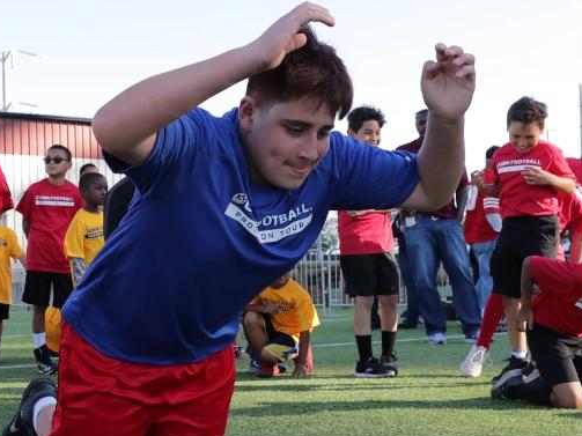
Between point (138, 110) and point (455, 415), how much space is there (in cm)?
317

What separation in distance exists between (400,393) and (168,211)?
3.47 meters

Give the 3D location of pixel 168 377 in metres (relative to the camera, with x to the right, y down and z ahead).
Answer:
(-0.39, 0.51, 3.17)

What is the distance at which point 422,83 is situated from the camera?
2855 millimetres

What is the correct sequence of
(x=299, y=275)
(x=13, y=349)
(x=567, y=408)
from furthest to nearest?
(x=299, y=275)
(x=13, y=349)
(x=567, y=408)

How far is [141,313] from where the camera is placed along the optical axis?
306 centimetres

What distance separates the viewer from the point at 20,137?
94.3 feet

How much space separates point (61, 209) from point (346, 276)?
10.1 ft

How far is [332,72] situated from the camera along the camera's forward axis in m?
2.82

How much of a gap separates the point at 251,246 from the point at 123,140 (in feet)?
2.14

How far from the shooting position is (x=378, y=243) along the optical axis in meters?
8.11

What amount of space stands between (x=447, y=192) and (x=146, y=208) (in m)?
0.97

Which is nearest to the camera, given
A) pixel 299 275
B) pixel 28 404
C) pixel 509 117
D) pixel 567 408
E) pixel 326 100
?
pixel 326 100

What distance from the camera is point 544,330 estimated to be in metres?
5.90

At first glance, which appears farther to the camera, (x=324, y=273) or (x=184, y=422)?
(x=324, y=273)

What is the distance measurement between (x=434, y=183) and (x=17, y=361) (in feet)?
21.7

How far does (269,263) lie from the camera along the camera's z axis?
3.08m

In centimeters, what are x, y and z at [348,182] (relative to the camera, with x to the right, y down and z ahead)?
(18, -11, 325)

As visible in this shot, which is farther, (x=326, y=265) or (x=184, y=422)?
(x=326, y=265)

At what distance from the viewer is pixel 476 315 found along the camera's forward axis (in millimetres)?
11194

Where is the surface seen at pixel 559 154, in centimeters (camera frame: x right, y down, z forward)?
(199, -47, 781)

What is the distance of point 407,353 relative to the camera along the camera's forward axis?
9.43 metres
